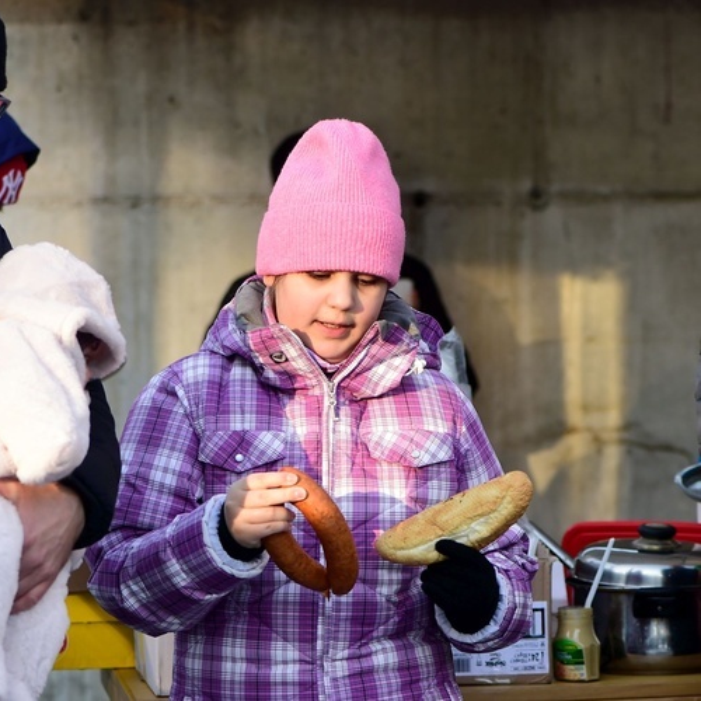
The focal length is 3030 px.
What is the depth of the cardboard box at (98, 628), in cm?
782.8
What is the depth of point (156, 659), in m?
7.301
